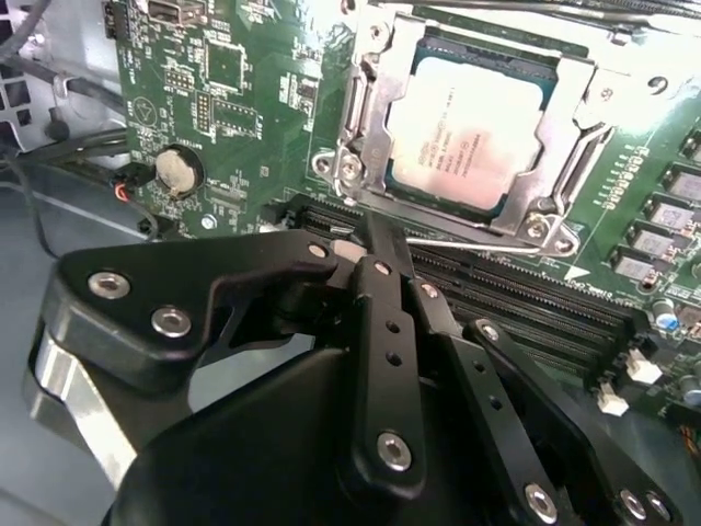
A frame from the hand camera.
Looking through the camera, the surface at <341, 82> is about 0.15 m away.
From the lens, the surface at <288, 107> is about 0.17 m away.
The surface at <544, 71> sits 0.13 m from the camera.
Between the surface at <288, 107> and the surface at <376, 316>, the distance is 0.10 m.
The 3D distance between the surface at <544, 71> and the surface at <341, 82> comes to 0.07 m.
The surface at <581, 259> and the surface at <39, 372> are 0.16 m apart.
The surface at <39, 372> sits 0.07 m from the camera.
